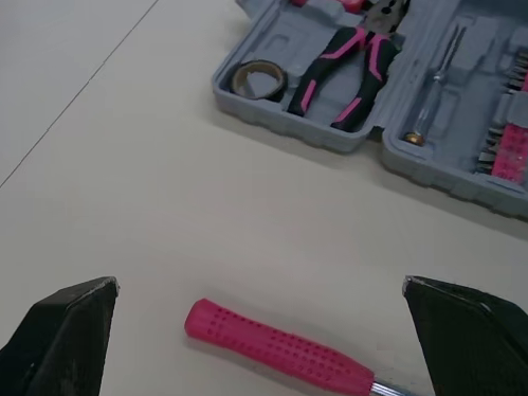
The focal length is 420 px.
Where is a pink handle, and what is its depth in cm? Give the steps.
Pixel: (312, 362)
Opposite edges: (189, 314), (371, 386)
Span in the image = √((371 − 189)² + (386 − 314)²) = 196 px
Actual span ≈ 9.9 cm
Depth = focal length × actual span ÷ span in the image = 420 × 9.9 ÷ 196 = 21.2 cm
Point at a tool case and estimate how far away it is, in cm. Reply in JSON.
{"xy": [510, 25], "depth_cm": 31.0}
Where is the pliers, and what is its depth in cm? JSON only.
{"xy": [370, 37], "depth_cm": 30.8}
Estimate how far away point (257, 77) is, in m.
0.306
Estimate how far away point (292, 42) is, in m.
0.319
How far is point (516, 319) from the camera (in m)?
0.070
